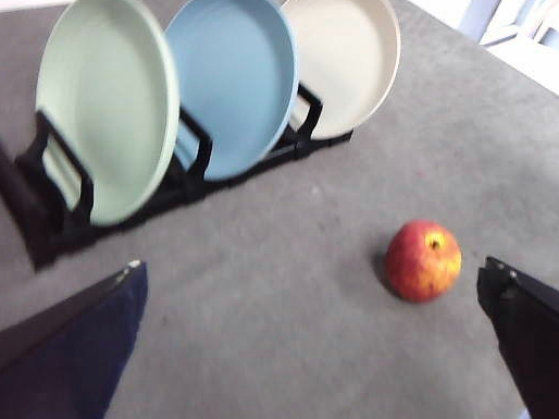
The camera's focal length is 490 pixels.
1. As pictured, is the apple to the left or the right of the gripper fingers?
right
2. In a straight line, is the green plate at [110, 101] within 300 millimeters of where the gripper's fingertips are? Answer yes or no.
no
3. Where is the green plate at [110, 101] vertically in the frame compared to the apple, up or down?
up
